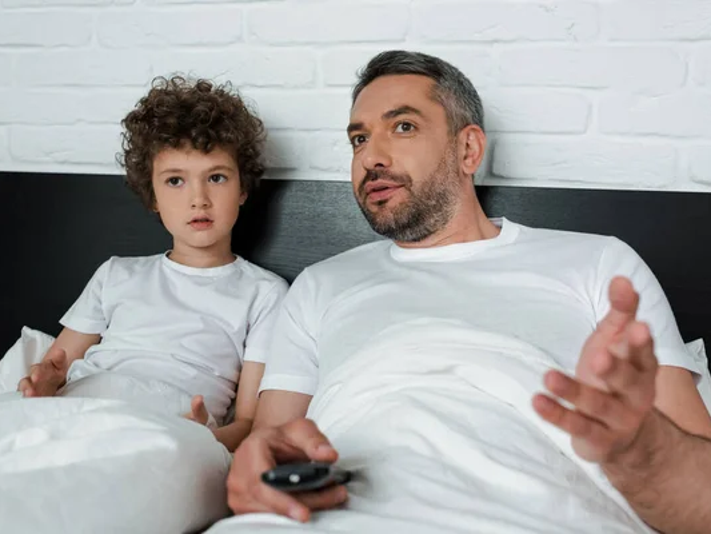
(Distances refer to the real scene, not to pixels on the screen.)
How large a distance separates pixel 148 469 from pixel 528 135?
3.37ft

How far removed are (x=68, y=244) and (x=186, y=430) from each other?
39.3 inches

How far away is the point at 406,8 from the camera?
5.97 ft

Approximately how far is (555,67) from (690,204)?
0.35m

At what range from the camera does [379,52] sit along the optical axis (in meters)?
1.84

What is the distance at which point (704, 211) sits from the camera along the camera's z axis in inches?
64.3

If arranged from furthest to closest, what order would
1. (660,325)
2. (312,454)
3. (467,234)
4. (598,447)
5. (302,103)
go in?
(302,103) → (467,234) → (660,325) → (312,454) → (598,447)

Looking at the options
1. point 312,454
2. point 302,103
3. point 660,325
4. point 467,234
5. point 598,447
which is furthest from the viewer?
point 302,103

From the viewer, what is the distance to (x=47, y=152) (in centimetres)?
208

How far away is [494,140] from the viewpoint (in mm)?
1783

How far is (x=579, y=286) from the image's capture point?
1.43m

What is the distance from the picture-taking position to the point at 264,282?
5.80 feet

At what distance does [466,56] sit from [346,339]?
2.15 feet

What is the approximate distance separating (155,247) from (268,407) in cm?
56

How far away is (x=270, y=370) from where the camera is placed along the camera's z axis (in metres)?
1.56

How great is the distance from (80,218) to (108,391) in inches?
21.2

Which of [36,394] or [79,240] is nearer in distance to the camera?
[36,394]

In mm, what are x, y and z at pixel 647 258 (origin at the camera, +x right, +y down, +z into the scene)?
(517, -15, 1652)

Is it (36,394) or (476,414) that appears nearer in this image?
(476,414)

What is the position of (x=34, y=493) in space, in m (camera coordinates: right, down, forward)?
(-0.34, 0.24, 0.99)

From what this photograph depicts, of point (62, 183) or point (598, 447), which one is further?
point (62, 183)

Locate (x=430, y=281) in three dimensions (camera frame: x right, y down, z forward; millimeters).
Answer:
(119, 22, 1480)

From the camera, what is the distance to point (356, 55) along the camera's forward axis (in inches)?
73.1
